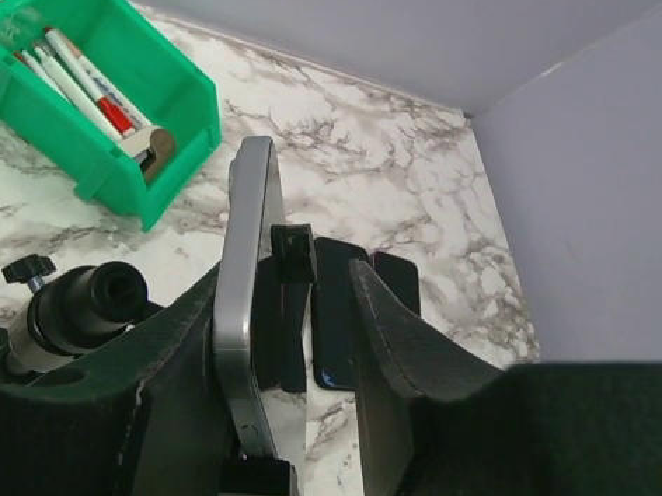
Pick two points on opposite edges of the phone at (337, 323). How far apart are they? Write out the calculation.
True span ~ 14.9 cm
Edge pixels: (334, 388), (341, 241)
Span in pixels = sqrt((341 - 334)**2 + (388 - 241)**2) = 147 px
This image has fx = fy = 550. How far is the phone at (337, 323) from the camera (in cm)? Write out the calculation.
Depth = focal length * true span / span in pixels = 550 * 14.9 / 147 = 55.7 cm
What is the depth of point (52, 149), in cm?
41.4
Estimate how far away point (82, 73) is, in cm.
45.6
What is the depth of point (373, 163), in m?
0.688
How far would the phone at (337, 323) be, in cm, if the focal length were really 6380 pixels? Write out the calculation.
Depth = focal length * true span / span in pixels = 6380 * 14.9 / 147 = 646.7 cm
